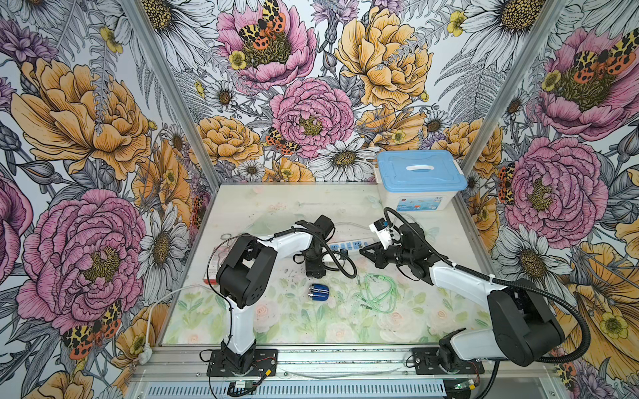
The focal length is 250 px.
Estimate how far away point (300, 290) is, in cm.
90.2
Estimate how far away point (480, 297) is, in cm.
50.7
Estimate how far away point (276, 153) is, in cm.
115.2
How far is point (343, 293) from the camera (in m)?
0.896
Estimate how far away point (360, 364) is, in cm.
77.2
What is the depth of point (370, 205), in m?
1.164
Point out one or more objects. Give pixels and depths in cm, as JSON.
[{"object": "blue lidded storage box", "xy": [407, 180], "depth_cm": 101.6}]
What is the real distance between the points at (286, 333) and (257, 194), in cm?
63.8
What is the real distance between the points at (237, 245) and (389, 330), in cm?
57.6
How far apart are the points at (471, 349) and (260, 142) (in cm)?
101.9
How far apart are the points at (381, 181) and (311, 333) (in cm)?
62.3
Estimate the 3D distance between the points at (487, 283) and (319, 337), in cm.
52.7
